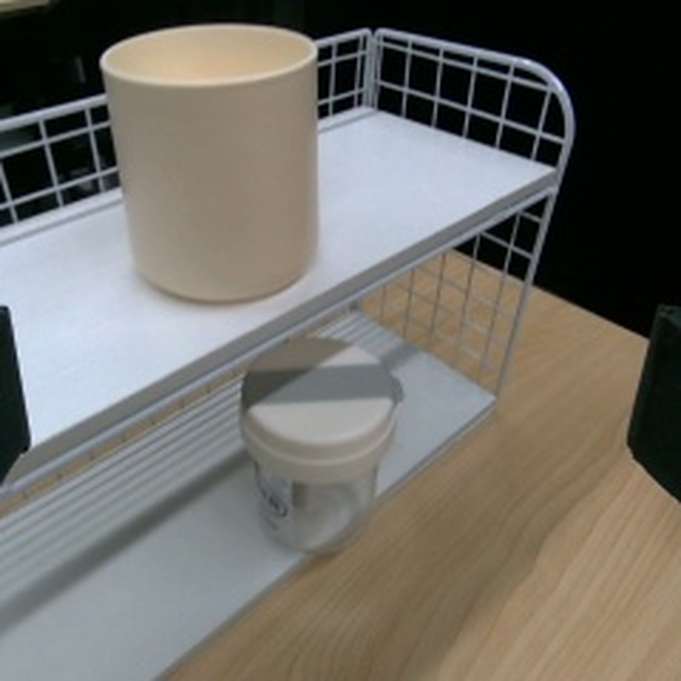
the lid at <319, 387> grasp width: 75 millimeters
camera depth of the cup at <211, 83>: 199 millimeters
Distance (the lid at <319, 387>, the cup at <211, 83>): 165 millimeters
